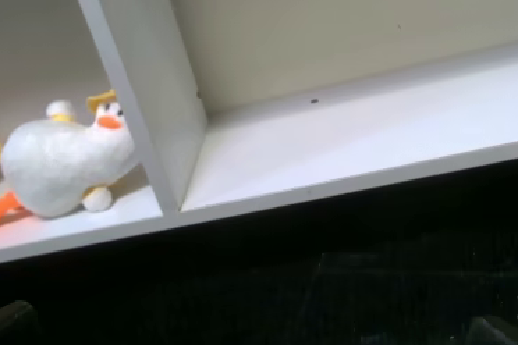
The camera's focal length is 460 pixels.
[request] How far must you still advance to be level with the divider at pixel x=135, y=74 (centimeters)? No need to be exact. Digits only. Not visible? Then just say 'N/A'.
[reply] 22
